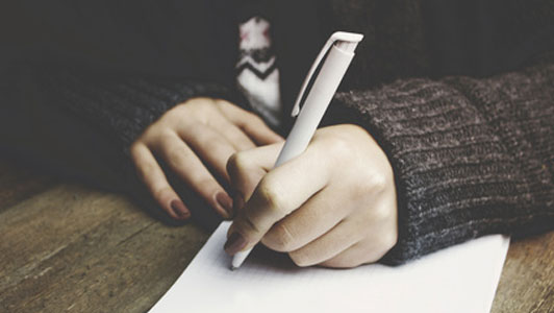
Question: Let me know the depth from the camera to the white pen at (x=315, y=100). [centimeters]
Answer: About 35.9 cm

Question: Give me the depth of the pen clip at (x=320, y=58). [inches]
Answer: About 14.1 in

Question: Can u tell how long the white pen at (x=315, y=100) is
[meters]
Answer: About 0.133 m

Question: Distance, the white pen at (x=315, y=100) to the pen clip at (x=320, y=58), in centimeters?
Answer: About 2.1 cm

